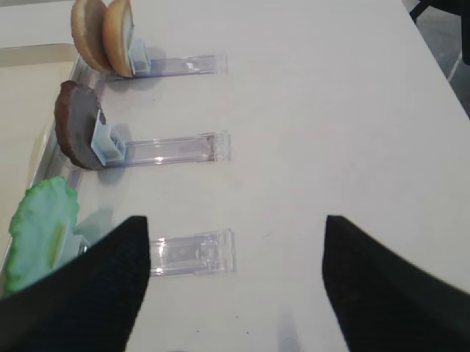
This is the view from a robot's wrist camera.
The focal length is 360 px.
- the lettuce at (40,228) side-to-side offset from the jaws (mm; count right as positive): -151
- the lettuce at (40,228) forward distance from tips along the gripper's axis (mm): 139
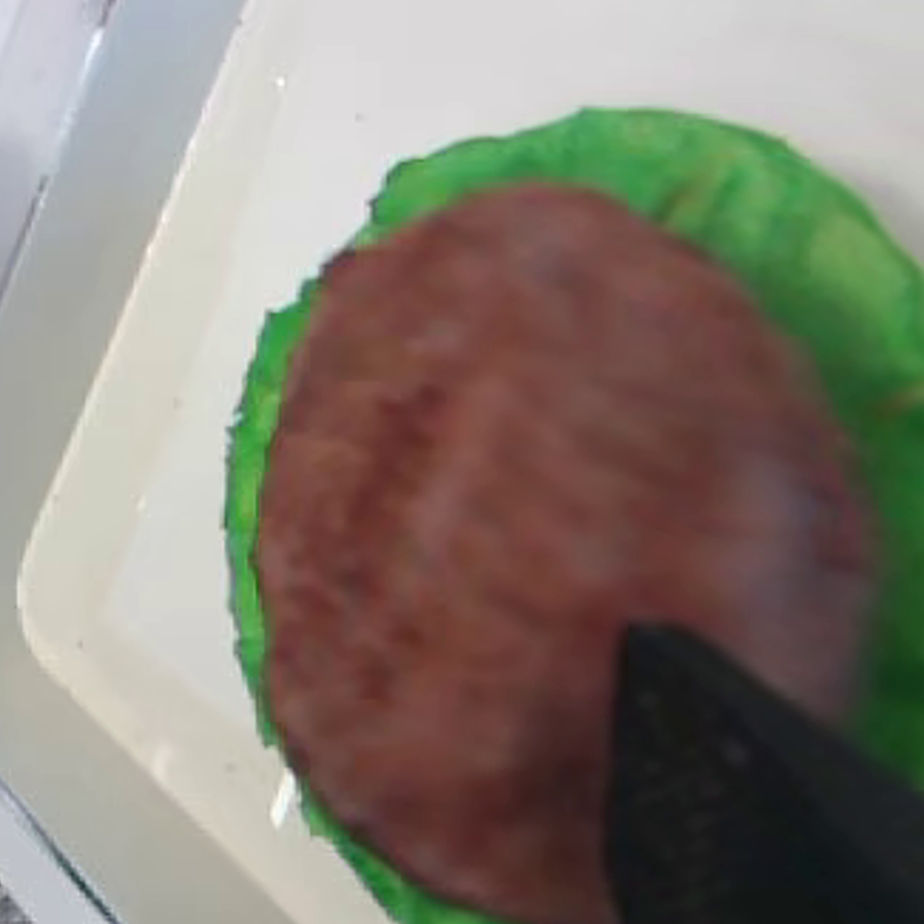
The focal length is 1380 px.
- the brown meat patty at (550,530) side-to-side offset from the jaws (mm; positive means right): +31
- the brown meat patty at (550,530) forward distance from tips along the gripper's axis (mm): 31
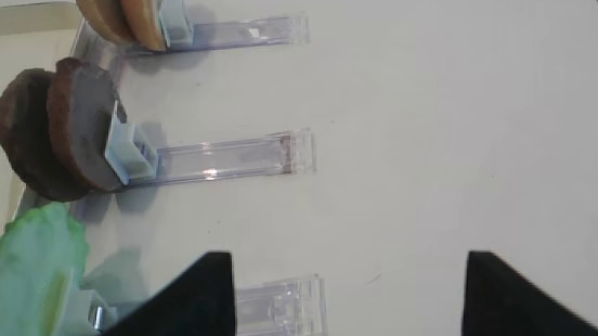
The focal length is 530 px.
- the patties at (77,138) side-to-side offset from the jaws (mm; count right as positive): -165
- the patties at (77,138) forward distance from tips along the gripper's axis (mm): 209
